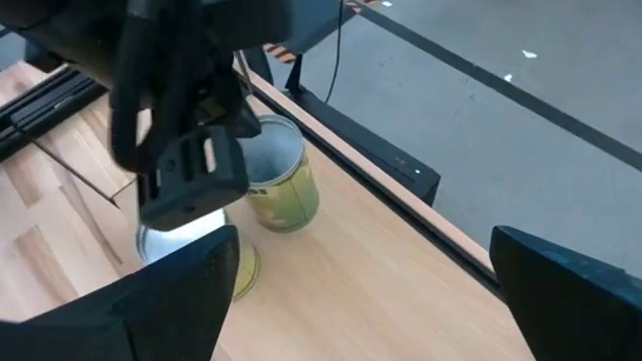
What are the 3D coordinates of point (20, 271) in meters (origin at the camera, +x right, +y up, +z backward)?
(-0.342, -0.103, -0.450)

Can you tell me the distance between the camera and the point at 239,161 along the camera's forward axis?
189mm

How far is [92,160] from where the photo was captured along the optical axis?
51.8 cm

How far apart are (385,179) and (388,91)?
4.148 feet

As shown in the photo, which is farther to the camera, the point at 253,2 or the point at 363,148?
the point at 363,148

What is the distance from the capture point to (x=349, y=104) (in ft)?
5.281

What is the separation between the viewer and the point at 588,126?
1.422m

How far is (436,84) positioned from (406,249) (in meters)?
1.398

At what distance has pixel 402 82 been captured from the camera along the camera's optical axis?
64.30 inches

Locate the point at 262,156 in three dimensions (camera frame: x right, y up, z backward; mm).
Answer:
(-47, 19, -315)

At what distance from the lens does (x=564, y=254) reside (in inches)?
3.27

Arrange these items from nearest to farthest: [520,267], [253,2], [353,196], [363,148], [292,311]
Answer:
[520,267] → [253,2] → [292,311] → [353,196] → [363,148]

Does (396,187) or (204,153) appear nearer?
(204,153)

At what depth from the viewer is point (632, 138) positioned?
1.376 m

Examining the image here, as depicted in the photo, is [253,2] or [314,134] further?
[314,134]

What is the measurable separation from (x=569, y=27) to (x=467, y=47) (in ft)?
1.570

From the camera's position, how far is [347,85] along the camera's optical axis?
5.461 ft

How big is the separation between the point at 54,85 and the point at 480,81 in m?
1.492

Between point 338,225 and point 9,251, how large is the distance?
15.54 inches

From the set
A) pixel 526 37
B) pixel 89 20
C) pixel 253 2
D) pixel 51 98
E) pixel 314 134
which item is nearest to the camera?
pixel 89 20

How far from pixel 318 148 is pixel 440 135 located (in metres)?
1.156

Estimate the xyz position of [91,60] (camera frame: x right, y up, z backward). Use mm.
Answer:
(-102, 53, -172)

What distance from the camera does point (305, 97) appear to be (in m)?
0.989
